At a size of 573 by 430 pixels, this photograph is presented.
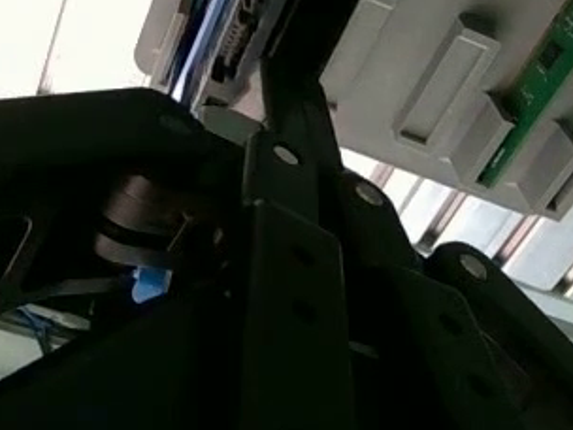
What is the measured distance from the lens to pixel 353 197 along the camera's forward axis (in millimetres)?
127

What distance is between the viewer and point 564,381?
4.33 inches

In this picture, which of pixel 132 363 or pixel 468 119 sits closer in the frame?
pixel 132 363

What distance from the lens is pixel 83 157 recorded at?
0.098 metres

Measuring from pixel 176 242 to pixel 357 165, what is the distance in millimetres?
247

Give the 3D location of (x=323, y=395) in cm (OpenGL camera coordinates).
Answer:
(0.4, -1.8, -7.7)

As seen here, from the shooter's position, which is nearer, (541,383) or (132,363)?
(132,363)

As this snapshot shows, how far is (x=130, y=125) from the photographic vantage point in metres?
0.108

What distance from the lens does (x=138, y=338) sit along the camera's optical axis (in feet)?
0.264

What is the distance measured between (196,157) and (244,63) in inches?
1.98

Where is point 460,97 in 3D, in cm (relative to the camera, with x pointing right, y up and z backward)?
(7.3, 5.0, -31.6)

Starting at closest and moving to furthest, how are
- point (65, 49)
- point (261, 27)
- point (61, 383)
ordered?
point (61, 383) < point (261, 27) < point (65, 49)

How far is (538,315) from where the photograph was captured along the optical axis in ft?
0.396

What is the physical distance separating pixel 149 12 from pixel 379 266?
0.225m

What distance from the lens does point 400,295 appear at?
100mm

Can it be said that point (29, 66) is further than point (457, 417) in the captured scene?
Yes

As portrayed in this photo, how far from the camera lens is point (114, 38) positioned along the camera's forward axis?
1.024 ft

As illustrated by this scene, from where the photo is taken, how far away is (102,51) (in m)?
0.316

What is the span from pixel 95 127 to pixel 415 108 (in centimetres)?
23.4

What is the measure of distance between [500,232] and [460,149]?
0.066 m

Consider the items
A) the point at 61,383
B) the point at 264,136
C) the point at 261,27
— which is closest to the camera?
the point at 61,383

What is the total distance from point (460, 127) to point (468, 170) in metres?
0.021

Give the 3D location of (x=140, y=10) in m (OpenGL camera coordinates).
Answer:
(-0.062, 0.086, -0.305)
